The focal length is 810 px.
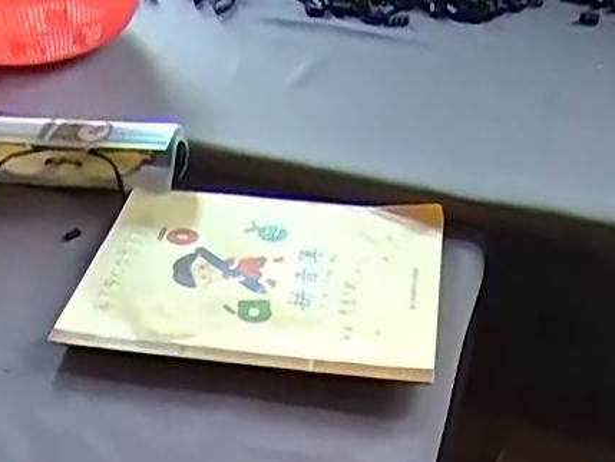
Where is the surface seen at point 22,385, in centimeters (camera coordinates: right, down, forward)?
(-15.1, 8.2, 43.3)

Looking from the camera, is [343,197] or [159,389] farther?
[343,197]

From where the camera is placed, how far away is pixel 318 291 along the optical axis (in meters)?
0.476

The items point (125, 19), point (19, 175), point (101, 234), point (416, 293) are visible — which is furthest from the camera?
point (125, 19)

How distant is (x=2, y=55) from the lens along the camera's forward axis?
700 mm

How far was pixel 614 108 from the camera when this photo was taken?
69.7 centimetres

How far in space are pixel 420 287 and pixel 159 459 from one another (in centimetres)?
17.7

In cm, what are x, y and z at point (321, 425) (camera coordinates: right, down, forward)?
(0.7, 9.8, 40.9)

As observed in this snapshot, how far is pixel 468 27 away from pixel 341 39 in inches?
4.88

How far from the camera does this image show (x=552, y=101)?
2.357 feet

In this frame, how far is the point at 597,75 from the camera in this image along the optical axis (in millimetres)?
702

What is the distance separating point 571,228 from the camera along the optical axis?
0.515m

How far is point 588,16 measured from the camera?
0.798m

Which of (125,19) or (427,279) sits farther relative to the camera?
(125,19)

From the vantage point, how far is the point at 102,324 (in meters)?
0.452

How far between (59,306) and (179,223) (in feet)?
0.307

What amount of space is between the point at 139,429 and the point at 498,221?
0.860 feet

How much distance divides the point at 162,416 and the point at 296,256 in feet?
0.438

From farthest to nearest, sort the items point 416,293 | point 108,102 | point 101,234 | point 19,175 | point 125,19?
point 125,19 → point 108,102 → point 19,175 → point 101,234 → point 416,293

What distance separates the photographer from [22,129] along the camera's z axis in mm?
576

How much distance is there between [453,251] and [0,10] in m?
0.436

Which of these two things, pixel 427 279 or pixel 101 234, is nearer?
pixel 427 279

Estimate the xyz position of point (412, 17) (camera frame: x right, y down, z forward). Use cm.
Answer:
(10.1, -20.6, 77.9)
